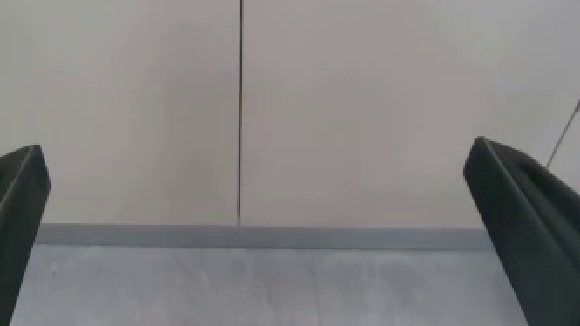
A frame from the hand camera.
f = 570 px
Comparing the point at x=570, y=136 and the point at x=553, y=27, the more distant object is the point at x=570, y=136.
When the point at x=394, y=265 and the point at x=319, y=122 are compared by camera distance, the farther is the point at x=394, y=265.
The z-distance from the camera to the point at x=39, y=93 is 65 cm.
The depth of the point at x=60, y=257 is 91 cm.
